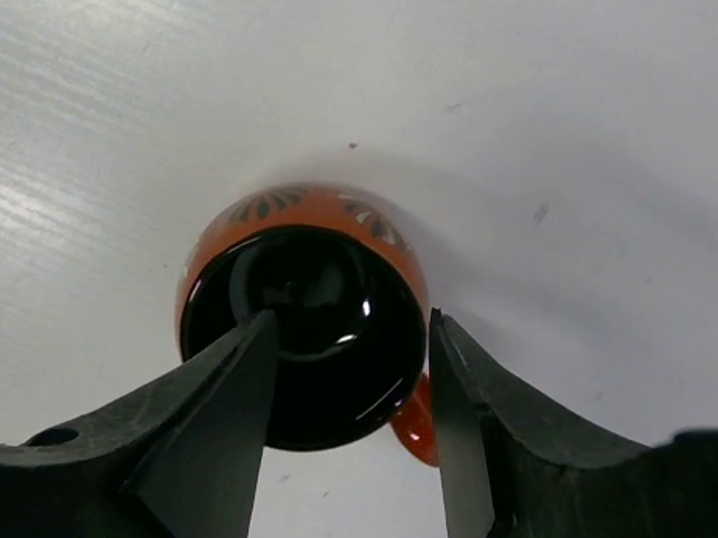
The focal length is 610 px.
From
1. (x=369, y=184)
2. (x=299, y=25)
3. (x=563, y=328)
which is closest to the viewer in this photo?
(x=299, y=25)

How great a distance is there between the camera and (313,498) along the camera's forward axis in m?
0.27

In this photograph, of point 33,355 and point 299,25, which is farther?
point 33,355

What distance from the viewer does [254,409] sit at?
4.98 inches

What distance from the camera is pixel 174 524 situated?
78mm

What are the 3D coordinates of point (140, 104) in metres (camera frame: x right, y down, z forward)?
(-0.074, -0.056, 0.206)

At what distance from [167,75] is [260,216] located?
6.6 centimetres

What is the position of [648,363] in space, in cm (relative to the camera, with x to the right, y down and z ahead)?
(12.5, 4.0, 26.1)

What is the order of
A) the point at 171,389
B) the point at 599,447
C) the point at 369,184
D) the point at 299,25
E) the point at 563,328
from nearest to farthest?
the point at 599,447 → the point at 171,389 → the point at 299,25 → the point at 369,184 → the point at 563,328

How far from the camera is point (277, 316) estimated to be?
0.20m

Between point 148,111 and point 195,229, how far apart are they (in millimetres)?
44

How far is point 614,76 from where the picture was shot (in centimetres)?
21.8

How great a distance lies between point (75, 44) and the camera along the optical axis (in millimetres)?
198

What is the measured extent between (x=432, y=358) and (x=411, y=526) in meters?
0.17

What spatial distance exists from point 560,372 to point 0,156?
0.23m

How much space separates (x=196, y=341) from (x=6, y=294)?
0.09 metres

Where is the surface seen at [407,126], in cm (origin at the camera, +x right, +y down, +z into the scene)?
(1.8, -5.1, 21.7)

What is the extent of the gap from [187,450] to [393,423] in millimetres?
132

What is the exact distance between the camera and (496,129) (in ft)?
0.72

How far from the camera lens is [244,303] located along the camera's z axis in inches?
7.73

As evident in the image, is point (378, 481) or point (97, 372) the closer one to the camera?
point (97, 372)

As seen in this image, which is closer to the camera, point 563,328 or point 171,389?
point 171,389

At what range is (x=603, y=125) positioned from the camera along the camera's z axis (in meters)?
0.22
